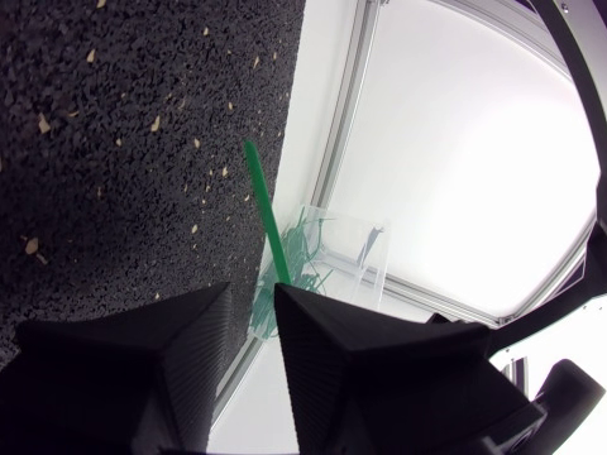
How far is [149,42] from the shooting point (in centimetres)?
6.4

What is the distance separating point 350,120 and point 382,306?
0.50m

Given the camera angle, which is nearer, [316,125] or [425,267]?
[316,125]

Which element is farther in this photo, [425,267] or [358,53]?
[425,267]

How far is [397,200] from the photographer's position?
2.172 feet

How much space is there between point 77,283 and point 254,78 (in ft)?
0.44

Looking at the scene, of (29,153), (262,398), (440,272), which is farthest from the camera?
(440,272)

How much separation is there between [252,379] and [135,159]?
1.911 ft

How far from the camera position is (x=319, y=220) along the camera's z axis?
20.61 inches

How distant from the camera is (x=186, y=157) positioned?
0.11 m

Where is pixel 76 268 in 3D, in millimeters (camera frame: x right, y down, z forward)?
(-72, 15, 71)

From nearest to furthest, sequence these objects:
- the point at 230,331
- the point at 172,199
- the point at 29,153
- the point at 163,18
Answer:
1. the point at 29,153
2. the point at 163,18
3. the point at 172,199
4. the point at 230,331

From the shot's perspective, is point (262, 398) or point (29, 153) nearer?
point (29, 153)

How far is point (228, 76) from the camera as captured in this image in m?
0.12

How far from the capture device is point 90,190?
67mm

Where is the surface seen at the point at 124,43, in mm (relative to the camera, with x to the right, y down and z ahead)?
(-47, -51, 55)

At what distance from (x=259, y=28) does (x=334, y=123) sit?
0.46m

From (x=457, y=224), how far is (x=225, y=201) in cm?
63.7

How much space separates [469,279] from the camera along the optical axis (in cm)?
72.0

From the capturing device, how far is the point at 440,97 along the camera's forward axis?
49.2 cm

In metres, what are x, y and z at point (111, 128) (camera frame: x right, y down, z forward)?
(-0.055, -0.029, 0.066)

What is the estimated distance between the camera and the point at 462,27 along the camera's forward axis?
389 mm
